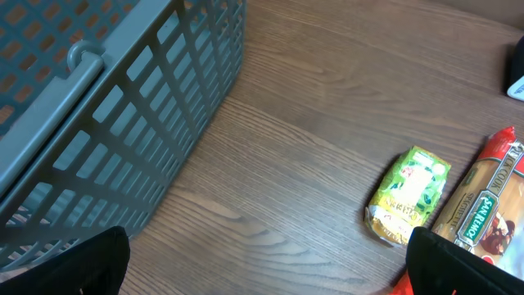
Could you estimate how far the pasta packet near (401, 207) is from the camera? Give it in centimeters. The depth is 34.5 cm.
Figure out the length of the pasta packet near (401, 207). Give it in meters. I make the pasta packet near (401, 207) about 0.137 m.
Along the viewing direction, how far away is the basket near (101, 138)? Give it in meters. The basket near (101, 138) sits about 0.189 m away.
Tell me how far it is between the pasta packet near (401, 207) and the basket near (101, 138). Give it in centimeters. approx 34.5 cm
